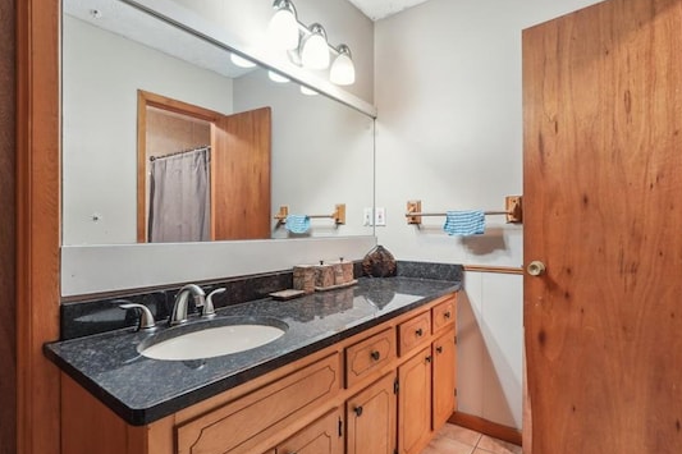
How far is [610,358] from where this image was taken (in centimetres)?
140

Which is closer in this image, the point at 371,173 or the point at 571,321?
the point at 571,321

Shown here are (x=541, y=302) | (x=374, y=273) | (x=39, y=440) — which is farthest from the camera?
(x=374, y=273)

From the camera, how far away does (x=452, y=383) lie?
1.78m

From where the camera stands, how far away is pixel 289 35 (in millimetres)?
1572

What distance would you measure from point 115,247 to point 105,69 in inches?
21.6

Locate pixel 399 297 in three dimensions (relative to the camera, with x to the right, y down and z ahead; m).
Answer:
(0.25, 0.30, 1.50)

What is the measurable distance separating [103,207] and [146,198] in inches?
5.2

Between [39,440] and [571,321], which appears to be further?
[571,321]

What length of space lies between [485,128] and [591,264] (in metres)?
0.83

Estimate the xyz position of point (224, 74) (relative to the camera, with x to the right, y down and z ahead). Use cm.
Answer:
(-47, -61, 143)

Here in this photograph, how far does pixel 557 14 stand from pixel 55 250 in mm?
2224

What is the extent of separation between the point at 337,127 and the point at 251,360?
1544 millimetres

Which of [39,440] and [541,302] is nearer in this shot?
[39,440]

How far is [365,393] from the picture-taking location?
3.81ft

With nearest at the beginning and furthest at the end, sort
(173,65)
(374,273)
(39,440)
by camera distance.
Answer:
1. (39,440)
2. (173,65)
3. (374,273)

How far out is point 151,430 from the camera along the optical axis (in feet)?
2.05

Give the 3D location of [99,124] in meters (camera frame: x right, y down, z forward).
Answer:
(-0.73, -0.31, 1.09)

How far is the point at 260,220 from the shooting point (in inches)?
62.7

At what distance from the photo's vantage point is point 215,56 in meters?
1.39

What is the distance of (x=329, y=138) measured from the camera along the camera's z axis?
2.01 m

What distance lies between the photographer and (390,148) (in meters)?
2.18

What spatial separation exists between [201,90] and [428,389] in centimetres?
157
